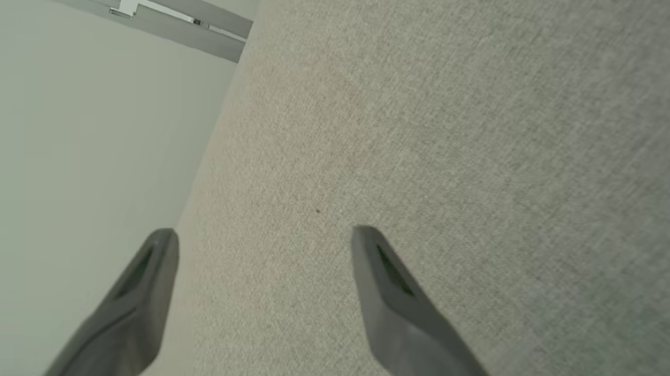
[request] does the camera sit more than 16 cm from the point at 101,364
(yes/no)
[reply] No.
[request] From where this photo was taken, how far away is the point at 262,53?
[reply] Around 36.6 cm.
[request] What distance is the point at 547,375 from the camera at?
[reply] It's about 14.0 cm away.
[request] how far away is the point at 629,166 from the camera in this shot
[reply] Its depth is about 13.3 cm.
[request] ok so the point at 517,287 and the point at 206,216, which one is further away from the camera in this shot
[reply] It would be the point at 206,216.
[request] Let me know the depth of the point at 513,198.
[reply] 15.5 cm.
